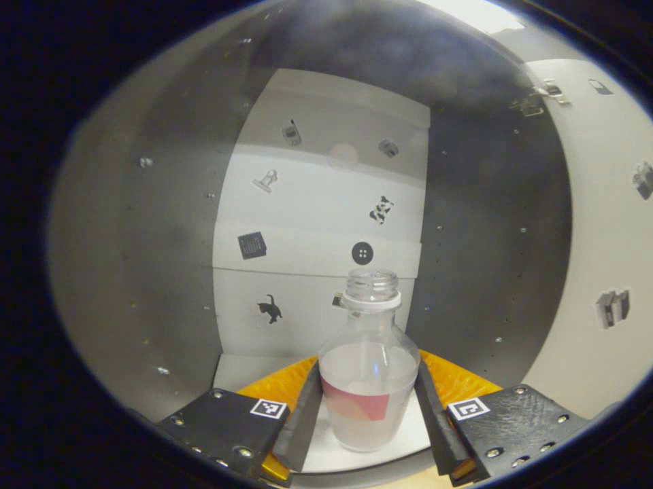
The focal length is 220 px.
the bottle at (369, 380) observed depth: 9.0 centimetres.
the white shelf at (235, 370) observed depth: 27.1 centimetres.
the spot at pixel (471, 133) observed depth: 26.4 centimetres.
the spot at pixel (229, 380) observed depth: 24.0 centimetres.
